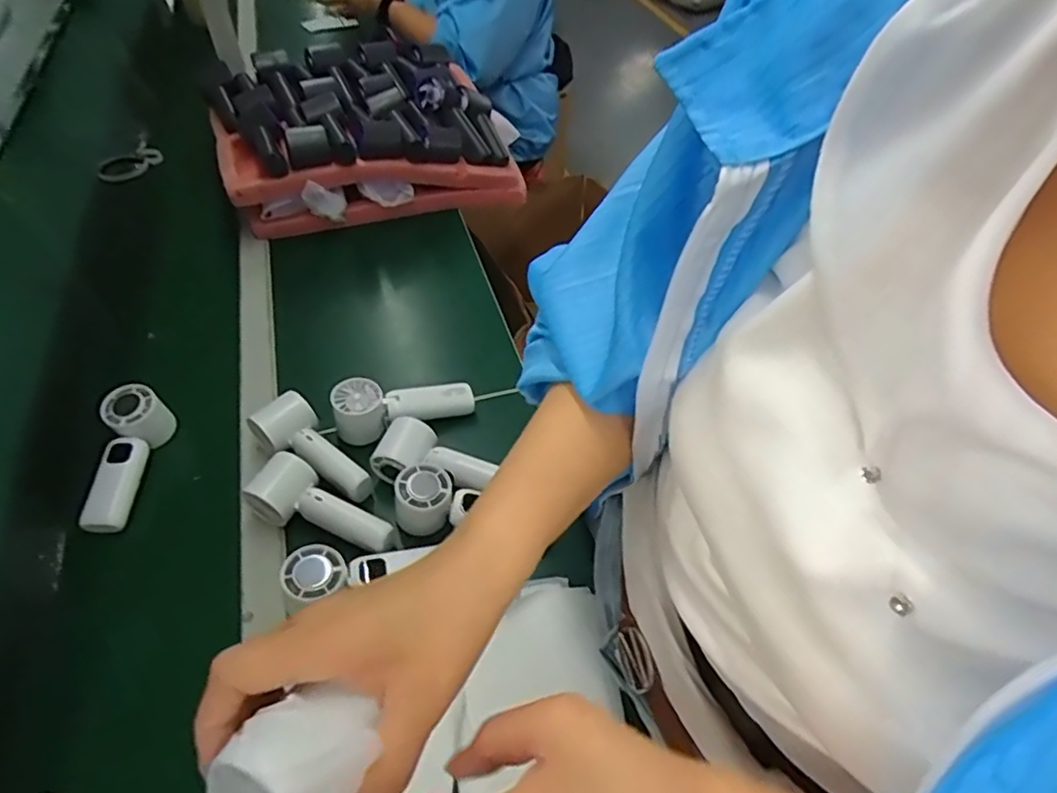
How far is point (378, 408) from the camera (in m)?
0.678
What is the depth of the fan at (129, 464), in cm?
65.1
